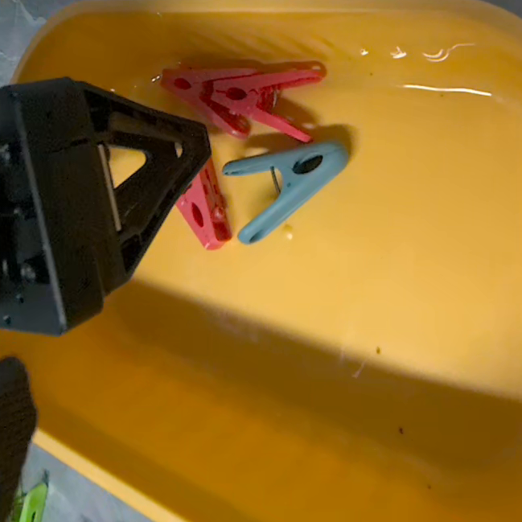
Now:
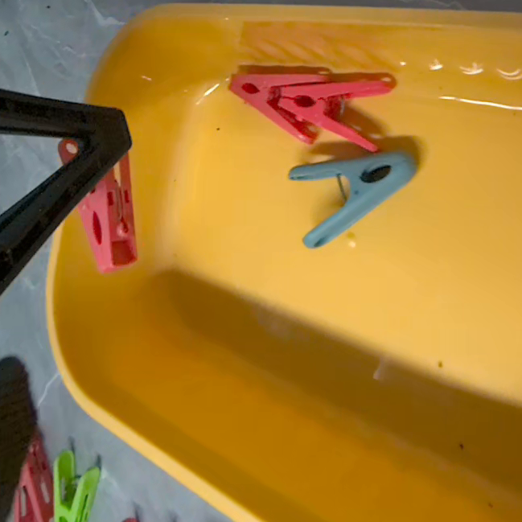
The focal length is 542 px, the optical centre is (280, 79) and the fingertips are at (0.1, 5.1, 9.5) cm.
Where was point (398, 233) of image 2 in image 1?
[333, 223]
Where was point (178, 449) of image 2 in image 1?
[115, 462]
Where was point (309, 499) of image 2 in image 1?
[244, 499]
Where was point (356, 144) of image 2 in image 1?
[289, 135]
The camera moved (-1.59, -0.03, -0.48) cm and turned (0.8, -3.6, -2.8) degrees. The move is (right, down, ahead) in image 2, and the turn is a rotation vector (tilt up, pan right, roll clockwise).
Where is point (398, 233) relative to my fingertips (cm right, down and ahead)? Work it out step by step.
Same point in image 1: (333, 223)
Lens distortion: small
Without the rotation = (333, 223) rotated by (-0.8, 3.6, 2.8) degrees = (361, 236)
Disparity in x = 361 - 398 = -37 px
Pixels from centre = 361 - 280 = 81 px
Depth = (focal length * move right - pixels from centre * move ahead) / disparity = (542 * (-1.59) - 81 * (-0.48)) / (-37) = (-861.78 - (-38.88)) / (-37) = -822.9 / (-37) = 22.2 cm
Right of the camera ~ 4.8 cm
Down from the camera ~ 5.9 cm
From the fingertips = (right, down, depth) - fingertips = (4.8, 5.9, 22.2) - (0.1, 5.1, 9.5) = (4.7, 0.8, 12.7) cm
Between the fingers? no
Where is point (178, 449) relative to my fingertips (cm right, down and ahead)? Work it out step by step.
Same point in image 1: (115, 462)
Lens distortion: small
Without the rotation = (115, 462) rotated by (-0.8, 3.6, 2.8) degrees = (132, 459)
Disparity in x = 132 - 178 = -46 px
Pixels from centre = 132 - 280 = -148 px
Depth = (focal length * move right - pixels from centre * move ahead) / disparity = (542 * (-1.59) - (-148) * (-0.48)) / (-46) = (-861.78 - 71.04) / (-46) = -932.82 / (-46) = 20.3 cm
Right of the camera ~ -3.8 cm
Down from the camera ~ 13.0 cm
From the fingertips = (right, down, depth) - fingertips = (-3.8, 13.0, 20.3) - (0.1, 5.1, 9.5) = (-3.9, 7.9, 10.8) cm
Between the fingers? no
